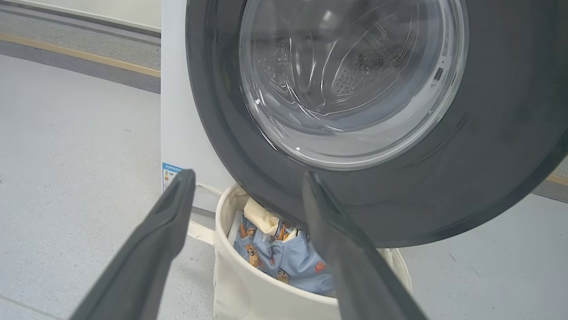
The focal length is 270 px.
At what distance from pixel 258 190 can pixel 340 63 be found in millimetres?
276

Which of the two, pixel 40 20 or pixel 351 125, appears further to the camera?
pixel 40 20

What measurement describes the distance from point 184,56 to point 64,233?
1.657 ft

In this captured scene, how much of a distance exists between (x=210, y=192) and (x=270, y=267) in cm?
27.9

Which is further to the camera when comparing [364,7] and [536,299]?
[536,299]

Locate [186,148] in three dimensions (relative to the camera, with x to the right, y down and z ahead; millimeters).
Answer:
(-224, -27, 604)

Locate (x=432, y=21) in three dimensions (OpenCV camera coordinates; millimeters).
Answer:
(233, -217, 431)

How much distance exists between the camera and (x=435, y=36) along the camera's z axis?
0.443 metres

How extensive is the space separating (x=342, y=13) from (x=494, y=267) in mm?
867

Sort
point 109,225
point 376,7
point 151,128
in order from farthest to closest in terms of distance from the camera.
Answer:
point 151,128, point 109,225, point 376,7

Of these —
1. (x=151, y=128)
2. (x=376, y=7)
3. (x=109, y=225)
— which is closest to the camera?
(x=376, y=7)

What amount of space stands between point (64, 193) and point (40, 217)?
8.8cm

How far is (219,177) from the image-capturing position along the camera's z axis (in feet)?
2.093

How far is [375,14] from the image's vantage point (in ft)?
1.454

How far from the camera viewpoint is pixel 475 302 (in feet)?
2.396

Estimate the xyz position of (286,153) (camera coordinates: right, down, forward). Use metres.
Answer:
(0.005, -0.012, 0.523)

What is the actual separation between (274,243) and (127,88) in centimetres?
111.7

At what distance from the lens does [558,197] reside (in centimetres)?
129.3

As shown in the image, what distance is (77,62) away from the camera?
1083 mm

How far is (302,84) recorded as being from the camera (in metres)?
0.526

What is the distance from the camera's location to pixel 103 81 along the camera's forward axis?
1.189 meters

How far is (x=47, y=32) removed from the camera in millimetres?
1100

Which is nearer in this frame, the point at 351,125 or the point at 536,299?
the point at 351,125
